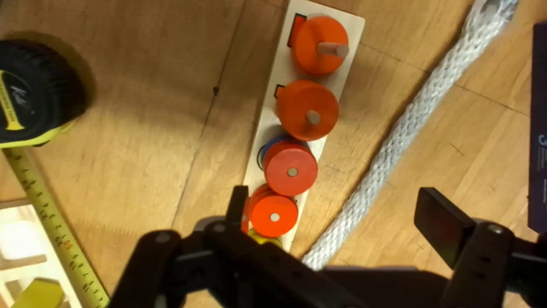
The orange-red disc @ 291,168 is it farther from camera than the surface at 516,181?
no

closer to camera: the surface at 402,235 or the surface at 156,194?
the surface at 156,194

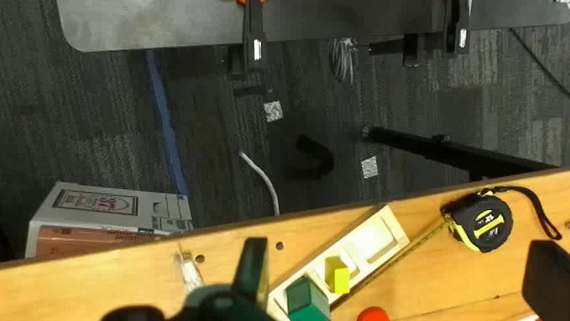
The surface at 415,247 is it farther from camera than the surface at 180,69?
no

closer to camera: the surface at 89,67 or the tape measure @ 484,220?
the tape measure @ 484,220

